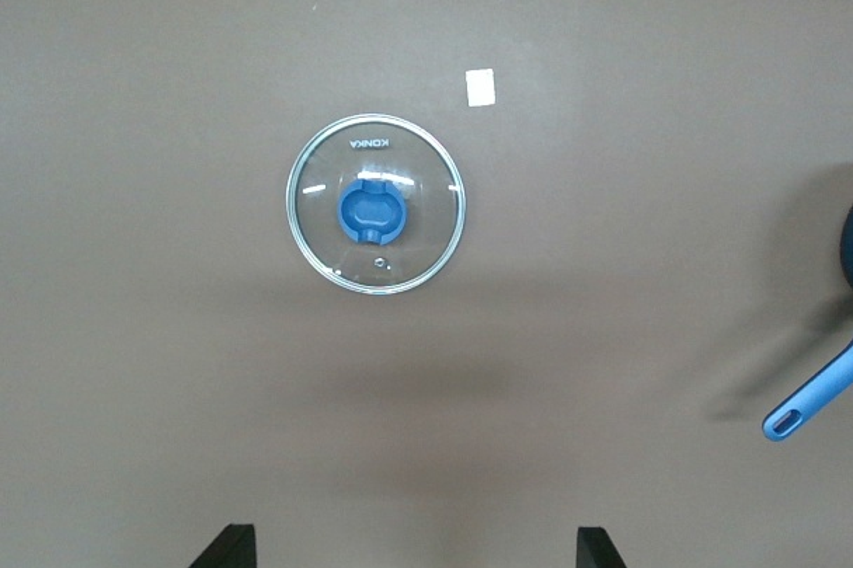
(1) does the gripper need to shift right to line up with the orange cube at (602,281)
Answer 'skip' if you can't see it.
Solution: skip
(2) Is a small pale tag visible?
Solution: yes
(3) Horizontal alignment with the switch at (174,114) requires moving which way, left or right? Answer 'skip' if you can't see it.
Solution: skip
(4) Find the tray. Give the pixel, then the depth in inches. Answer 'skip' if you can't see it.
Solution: skip
